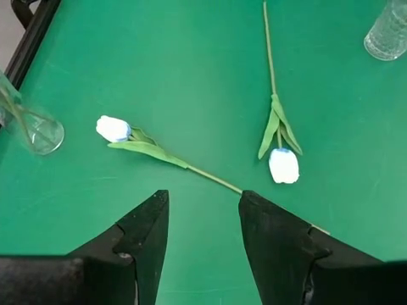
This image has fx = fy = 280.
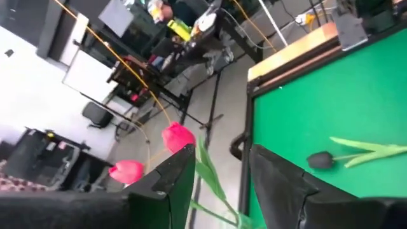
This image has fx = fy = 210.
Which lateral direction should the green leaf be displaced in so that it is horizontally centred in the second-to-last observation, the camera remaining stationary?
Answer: left
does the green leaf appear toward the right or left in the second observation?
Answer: right
